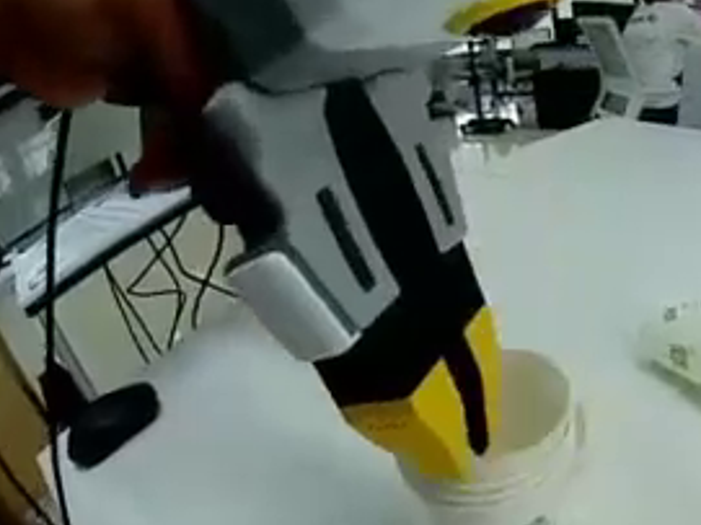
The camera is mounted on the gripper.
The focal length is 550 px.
**Question:** Measure the point at 89,128 to the top cup at 523,412, straight line. A rough figure will do. Reply in plain English.
**Answer:** Straight line: 6.52 m.

**Question:** Depth-wise, the point at 446,479 or the point at 699,109: which comes first? Reply in plain English.
**Answer:** The point at 446,479, it seems.

**Question:** Please give distance of the point at 355,159 from the point at 120,249. A rough figure will do. Reply in plain English.
**Answer:** Approximately 0.39 m.

**Question:** Please tell me the depth of the point at 120,249 as seen from the camera. A rough figure will do. Reply in plain English.
**Answer:** The camera is 0.48 m from the point at 120,249.

